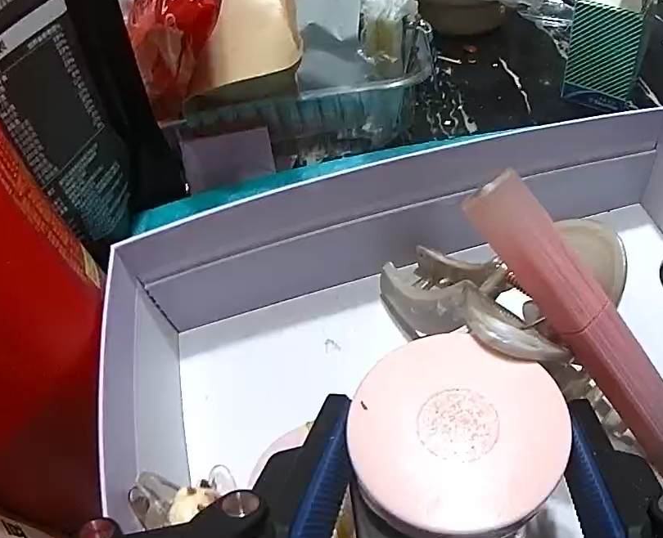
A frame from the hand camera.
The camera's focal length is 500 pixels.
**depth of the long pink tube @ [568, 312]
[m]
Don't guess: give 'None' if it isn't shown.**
0.103

